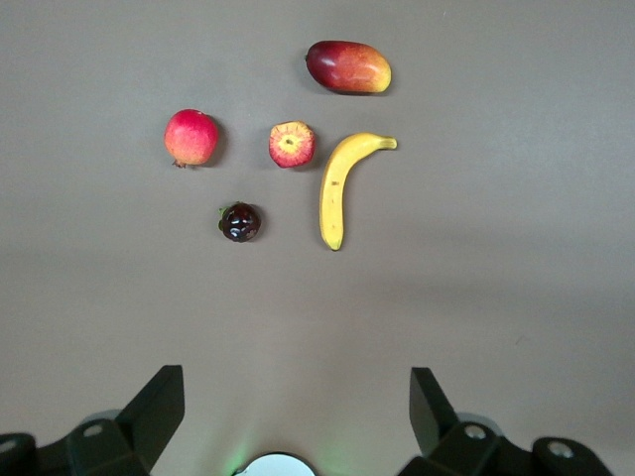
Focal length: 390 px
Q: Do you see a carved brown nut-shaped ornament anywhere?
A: no
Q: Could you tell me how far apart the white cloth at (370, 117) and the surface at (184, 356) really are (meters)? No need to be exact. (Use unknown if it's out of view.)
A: unknown
Q: Find any fruit. Give the pixel, then the depth in meters. (Use unknown if it's out of view.)
A: (335, 198), 0.57 m
